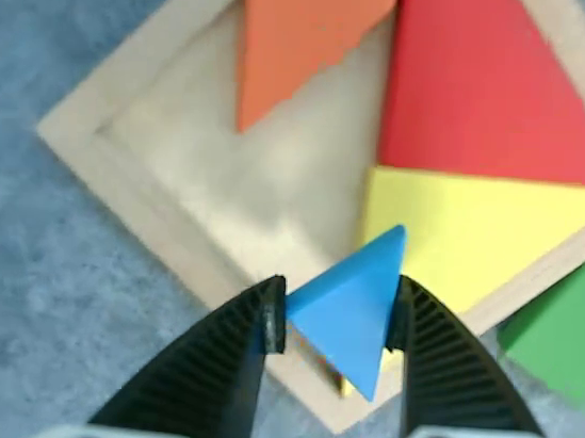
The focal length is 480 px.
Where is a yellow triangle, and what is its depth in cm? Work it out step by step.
Pixel: (469, 233)
Edge pixels: (484, 299), (496, 178)
Apparent span = sqrt((496 - 484)^2 + (299 - 178)^2) = 122 px
True span ≈ 3.5 cm
Depth = focal length * true span / apparent span = 480 * 3.5 / 122 = 13.8 cm
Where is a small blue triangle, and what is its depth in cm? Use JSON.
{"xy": [350, 303], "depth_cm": 11.1}
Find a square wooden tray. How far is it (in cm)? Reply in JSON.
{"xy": [84, 146], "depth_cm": 12.2}
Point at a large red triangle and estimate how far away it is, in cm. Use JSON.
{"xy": [481, 74], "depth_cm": 11.7}
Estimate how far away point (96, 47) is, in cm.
12.1
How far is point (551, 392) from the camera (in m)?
0.157
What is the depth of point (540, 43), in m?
0.116
